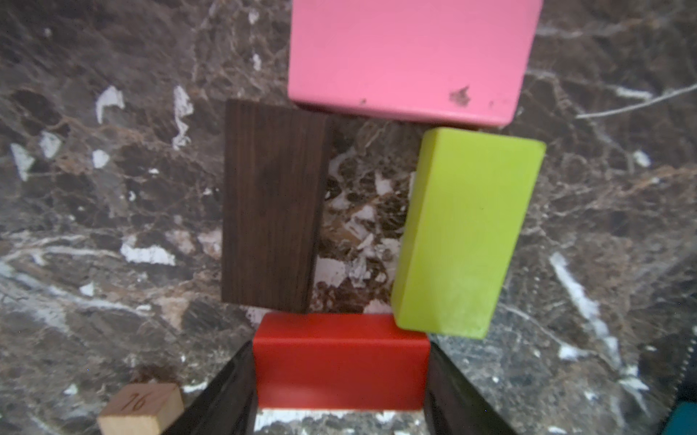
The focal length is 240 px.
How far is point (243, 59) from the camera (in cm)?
7.7
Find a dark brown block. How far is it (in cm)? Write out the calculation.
Position in the image: (277, 139)
Edges: (260, 306), (279, 107)
Apparent size = sqrt((279 - 260)^2 + (306 - 107)^2) = 200 px
True size: about 5.8 cm
Distance = focal length * true size / apparent size = 240 * 5.8 / 200 = 7.0 cm
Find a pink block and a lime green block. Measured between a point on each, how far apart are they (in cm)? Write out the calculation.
Pink block: pixel (429, 61), depth: about 6.2 cm
Lime green block: pixel (477, 171), depth: about 6.8 cm
Gap across the image: about 3.0 cm
Depth gap = 6.8 - 6.2 = 0.6 cm
Straight-line distance = sqrt(gap across the image^2 + depth gap^2) = sqrt(3.0^2 + 0.6^2) = 3.1 cm
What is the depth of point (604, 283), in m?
0.091
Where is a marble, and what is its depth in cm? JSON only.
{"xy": [112, 311], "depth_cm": 10.1}
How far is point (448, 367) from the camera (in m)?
0.079
